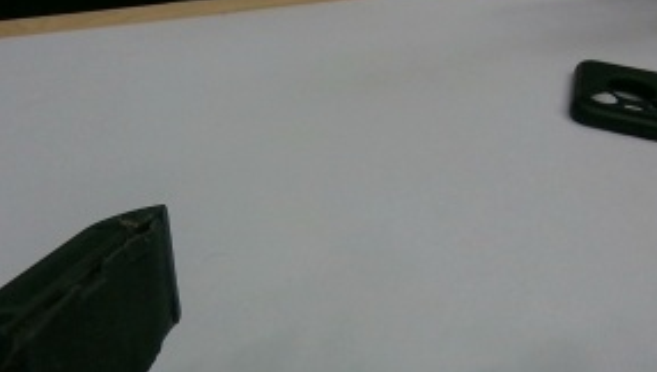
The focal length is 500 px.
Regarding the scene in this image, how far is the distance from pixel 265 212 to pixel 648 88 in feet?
0.826

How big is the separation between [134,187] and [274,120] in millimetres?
85

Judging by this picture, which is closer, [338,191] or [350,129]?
[338,191]

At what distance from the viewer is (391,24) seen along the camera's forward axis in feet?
1.328

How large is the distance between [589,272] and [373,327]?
0.313 feet

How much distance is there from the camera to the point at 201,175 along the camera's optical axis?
0.253 metres

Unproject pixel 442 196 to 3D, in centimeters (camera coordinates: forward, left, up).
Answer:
(23.7, -5.5, -0.5)

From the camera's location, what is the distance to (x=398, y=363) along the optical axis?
16.8cm

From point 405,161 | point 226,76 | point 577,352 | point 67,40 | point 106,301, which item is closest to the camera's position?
point 106,301

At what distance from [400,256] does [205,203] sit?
9.4cm

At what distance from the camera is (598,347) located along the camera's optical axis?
0.170 m

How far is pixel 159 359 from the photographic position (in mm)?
173

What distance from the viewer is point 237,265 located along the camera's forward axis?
0.677 feet

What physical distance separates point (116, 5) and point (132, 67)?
157.7 centimetres

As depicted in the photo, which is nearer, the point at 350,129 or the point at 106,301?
the point at 106,301

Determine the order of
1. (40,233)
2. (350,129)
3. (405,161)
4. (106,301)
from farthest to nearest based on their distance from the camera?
(350,129), (405,161), (40,233), (106,301)

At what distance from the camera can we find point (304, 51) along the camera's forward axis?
0.364 meters

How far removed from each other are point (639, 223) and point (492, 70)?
16.1 centimetres

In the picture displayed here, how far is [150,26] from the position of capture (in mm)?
399

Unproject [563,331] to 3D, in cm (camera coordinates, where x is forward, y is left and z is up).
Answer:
(17.5, -8.7, -5.4)

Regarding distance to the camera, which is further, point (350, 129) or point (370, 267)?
point (350, 129)

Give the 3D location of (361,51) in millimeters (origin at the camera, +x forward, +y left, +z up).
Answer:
(364, -25, 97)

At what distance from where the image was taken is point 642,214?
0.735 ft
